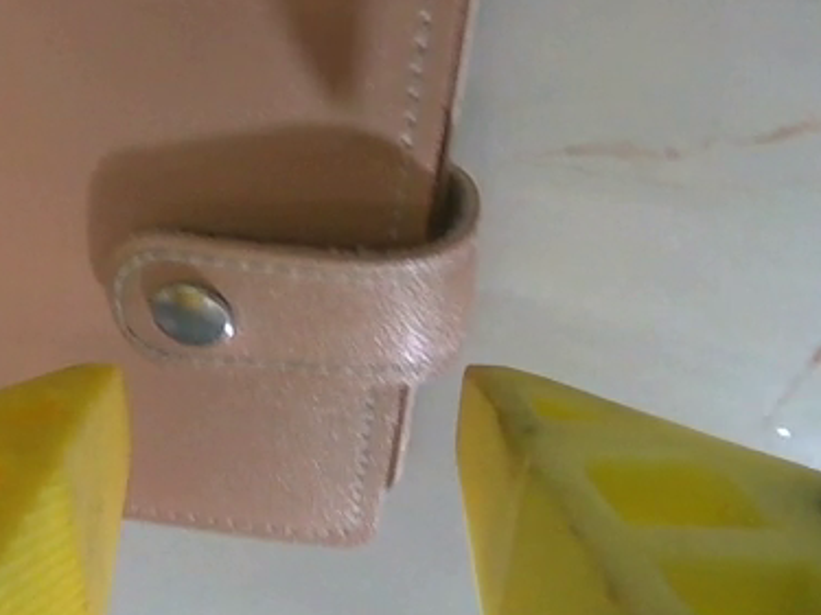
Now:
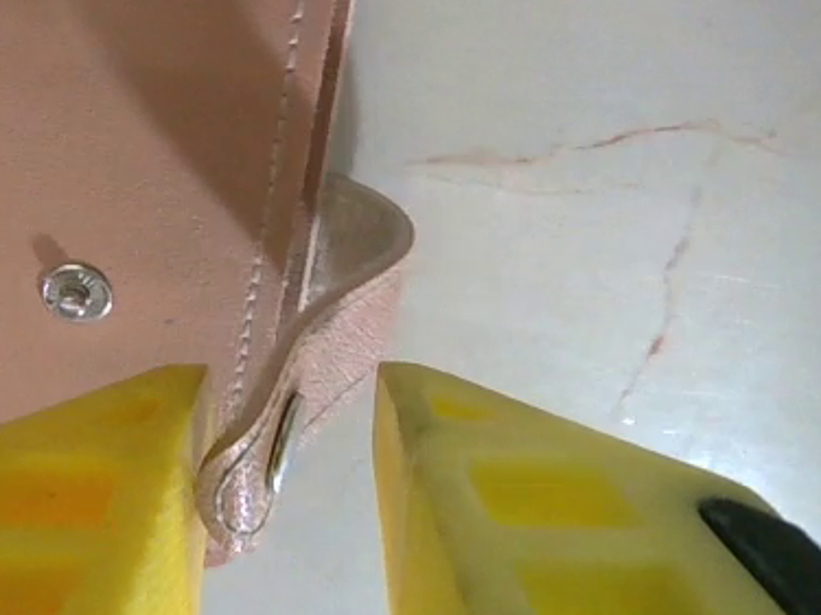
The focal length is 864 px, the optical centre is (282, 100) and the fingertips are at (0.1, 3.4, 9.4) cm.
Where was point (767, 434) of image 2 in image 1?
out of view
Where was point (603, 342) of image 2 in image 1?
[758, 348]
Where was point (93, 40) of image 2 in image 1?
[213, 32]
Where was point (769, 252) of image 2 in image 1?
out of view
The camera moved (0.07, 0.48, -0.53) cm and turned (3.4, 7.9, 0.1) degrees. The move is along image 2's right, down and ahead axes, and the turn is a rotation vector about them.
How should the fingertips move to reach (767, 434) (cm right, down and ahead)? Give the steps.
In image 1: out of view, so can't triangulate
Depth by eye ≈ 12.6 cm
Right of the camera = (x − centre x) × depth / focal length = (767 − 282) × 12.6 / 864 = 7.1 cm
Down from the camera = (y − centre y) × depth / focal length = (434 − 100) × 12.6 / 864 = 4.9 cm
Offset = (right, down, depth) − fingertips = (7.1, 4.9, 12.6) − (0.1, 3.4, 9.4) = (7.0, 1.5, 3.2) cm
If I closed now, would that point be between the fingertips? no
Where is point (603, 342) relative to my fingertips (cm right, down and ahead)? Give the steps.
In image 1: (758, 348)
Lens distortion: small
Without the rotation = (758, 348) rotated by (-3.4, -7.9, -0.1) degrees = (620, 386)
Shift in y = 386 − 342 = 44 px
Pixels from centre = 386 − 100 = 286 px
Depth = (focal length × move down − pixels from centre × move ahead) / shift = (864 × 0.48 − 286 × (-0.53)) / 44 = (414.72 − (-151.58)) / 44 = 566.3 / 44 = 12.9 cm
Right of the camera = (x − centre x) × depth / focal length = (603 − 282) × 12.9 / 864 = 4.8 cm
Down from the camera = (y − centre y) × depth / focal length = (342 − 100) × 12.9 / 864 = 3.6 cm
Offset = (right, down, depth) − fingertips = (4.8, 3.6, 12.9) − (0.1, 3.4, 9.4) = (4.7, 0.2, 3.5) cm
If I closed now, would that point be between the fingertips? no
